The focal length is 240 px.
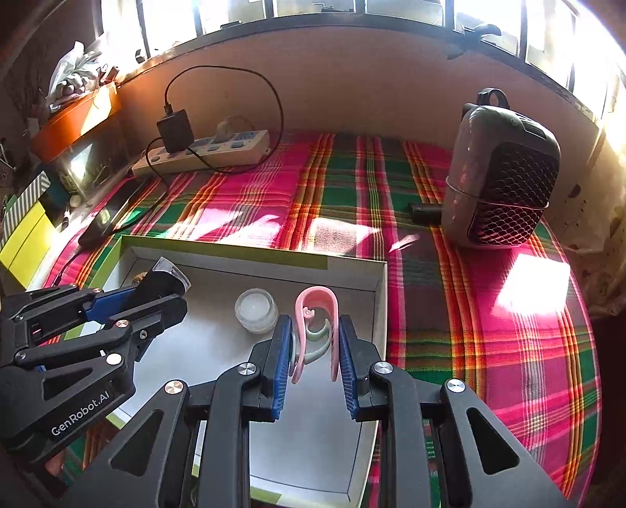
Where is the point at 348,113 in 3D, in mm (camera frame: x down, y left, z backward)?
(-244, -61, -338)

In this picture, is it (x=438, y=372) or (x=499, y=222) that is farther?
(x=499, y=222)

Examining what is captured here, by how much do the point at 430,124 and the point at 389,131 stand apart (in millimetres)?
73

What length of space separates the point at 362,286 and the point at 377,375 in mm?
97

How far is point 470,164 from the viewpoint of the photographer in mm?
138

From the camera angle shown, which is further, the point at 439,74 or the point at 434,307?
the point at 439,74

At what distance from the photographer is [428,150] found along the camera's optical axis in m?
0.326

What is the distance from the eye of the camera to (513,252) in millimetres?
191

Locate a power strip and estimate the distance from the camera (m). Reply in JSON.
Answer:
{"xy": [207, 151], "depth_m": 0.304}

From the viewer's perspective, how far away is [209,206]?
248mm

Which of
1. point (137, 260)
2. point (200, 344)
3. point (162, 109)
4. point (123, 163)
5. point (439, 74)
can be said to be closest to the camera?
point (200, 344)

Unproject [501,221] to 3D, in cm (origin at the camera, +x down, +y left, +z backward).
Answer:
(-3.4, -16.1, -15.4)

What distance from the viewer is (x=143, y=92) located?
0.318 meters

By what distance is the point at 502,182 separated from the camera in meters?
0.130

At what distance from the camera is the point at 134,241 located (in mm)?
184

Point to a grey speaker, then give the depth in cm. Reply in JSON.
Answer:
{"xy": [505, 176], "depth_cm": 12.6}

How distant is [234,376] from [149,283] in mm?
90

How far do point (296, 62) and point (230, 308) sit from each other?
36.6cm

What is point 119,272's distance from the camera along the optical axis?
181mm

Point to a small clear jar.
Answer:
(256, 311)

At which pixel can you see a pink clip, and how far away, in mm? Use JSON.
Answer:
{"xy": [334, 326], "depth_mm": 114}
